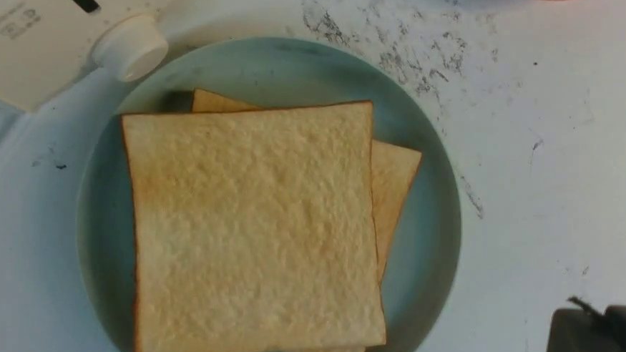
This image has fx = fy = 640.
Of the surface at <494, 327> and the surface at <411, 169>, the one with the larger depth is the surface at <494, 327>.
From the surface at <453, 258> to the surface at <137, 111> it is 0.16 metres.
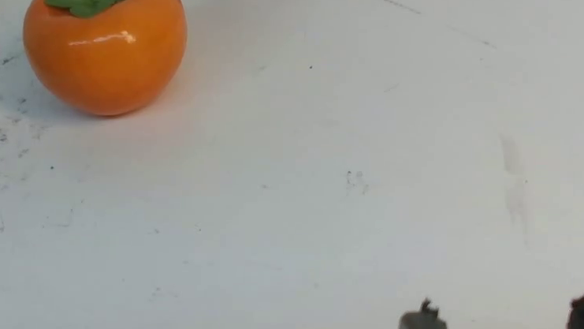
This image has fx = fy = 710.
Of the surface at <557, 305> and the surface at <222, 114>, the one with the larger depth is the surface at <222, 114>.
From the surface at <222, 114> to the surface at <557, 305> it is 0.19 metres.
